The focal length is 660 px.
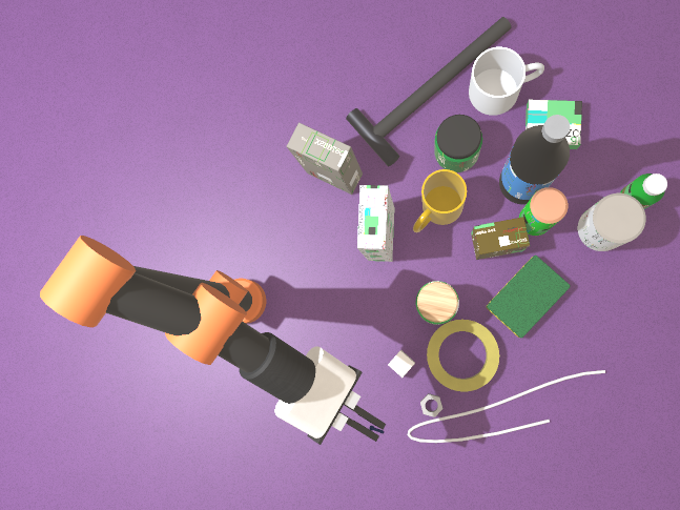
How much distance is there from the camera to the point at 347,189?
3.589 ft

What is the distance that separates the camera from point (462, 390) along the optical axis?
1043mm

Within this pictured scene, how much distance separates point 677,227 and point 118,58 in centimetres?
100.7

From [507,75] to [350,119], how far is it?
0.273m

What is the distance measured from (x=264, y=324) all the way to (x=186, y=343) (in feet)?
1.562

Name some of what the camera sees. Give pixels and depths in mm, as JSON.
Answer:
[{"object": "jar", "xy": [437, 302], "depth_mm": 981}, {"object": "mug", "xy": [441, 198], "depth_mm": 1101}]

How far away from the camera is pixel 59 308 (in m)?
0.574

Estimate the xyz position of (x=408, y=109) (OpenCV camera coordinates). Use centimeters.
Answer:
(11.4, -24.2, 110.6)

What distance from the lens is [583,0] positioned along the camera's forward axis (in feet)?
3.641

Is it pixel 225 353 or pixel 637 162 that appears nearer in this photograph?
pixel 225 353

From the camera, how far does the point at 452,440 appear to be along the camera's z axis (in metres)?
1.055

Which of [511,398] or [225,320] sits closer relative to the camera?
[225,320]

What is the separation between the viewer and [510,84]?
3.631 ft

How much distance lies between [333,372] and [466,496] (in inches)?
16.94

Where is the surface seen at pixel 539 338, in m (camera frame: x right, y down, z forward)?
(0.320, 0.133, 1.059)

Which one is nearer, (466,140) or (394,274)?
(466,140)

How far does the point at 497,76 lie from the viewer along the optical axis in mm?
1111

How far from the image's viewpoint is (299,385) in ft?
2.364
